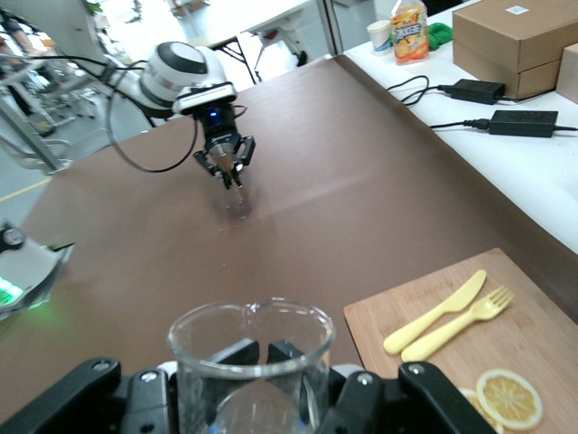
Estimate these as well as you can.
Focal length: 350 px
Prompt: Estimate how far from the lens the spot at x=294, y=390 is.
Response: ~10 cm

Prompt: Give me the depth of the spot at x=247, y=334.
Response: ~15 cm

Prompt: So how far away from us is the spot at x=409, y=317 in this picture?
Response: ~46 cm

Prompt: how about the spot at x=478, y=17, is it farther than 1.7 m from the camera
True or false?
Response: False

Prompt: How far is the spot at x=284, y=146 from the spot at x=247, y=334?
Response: ~81 cm

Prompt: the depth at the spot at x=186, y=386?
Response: ~11 cm

